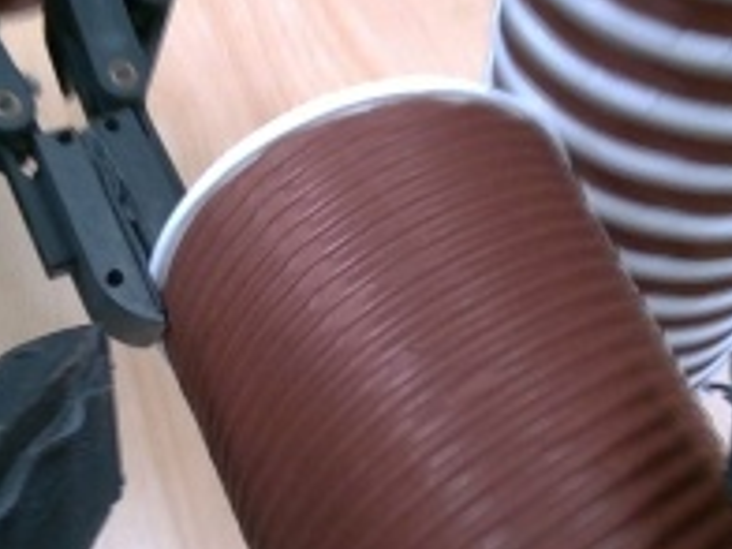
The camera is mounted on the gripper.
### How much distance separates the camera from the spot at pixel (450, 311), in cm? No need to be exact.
I'd estimate 12cm.

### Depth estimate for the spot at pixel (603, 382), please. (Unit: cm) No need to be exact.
Approximately 11cm.

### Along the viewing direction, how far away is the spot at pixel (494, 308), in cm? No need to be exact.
I'd say 12cm.

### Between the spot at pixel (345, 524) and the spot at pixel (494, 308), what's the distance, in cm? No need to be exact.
Approximately 4cm.

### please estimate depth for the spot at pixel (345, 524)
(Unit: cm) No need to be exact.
Close to 11cm.

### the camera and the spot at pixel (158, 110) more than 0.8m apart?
No

